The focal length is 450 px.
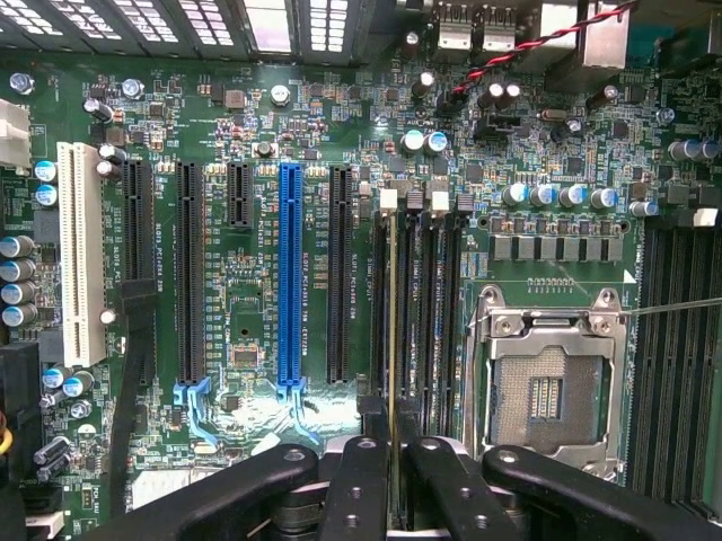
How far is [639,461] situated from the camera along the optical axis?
20.9 centimetres

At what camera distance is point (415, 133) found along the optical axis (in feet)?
0.595

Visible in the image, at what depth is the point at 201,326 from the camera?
18.6 cm

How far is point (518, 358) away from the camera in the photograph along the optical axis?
0.199m

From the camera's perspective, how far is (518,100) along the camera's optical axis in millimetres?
192

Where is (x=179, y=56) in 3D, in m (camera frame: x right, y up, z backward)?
(-0.073, 0.089, -0.178)

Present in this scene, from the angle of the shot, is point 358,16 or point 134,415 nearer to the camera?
point 358,16

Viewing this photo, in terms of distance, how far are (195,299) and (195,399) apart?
0.133ft

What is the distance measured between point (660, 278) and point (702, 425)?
7.5 cm

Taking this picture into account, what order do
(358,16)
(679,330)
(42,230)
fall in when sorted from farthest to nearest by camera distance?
1. (679,330)
2. (42,230)
3. (358,16)

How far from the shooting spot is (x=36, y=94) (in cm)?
17.5

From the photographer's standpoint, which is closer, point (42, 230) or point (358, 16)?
point (358, 16)

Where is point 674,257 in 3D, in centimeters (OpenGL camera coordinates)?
(14.4, 0.8, -20.1)

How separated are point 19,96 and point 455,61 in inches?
6.93

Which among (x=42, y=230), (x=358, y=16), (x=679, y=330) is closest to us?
(x=358, y=16)

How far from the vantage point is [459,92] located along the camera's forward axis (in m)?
0.172

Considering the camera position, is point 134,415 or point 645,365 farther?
point 645,365

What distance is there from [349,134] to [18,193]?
0.136 m

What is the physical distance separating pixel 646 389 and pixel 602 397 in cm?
2.3

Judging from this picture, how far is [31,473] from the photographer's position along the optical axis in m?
0.179

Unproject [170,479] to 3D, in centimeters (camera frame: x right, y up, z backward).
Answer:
(-8.1, -8.7, -18.8)

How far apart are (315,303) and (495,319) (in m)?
0.079

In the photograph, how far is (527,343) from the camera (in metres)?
0.196
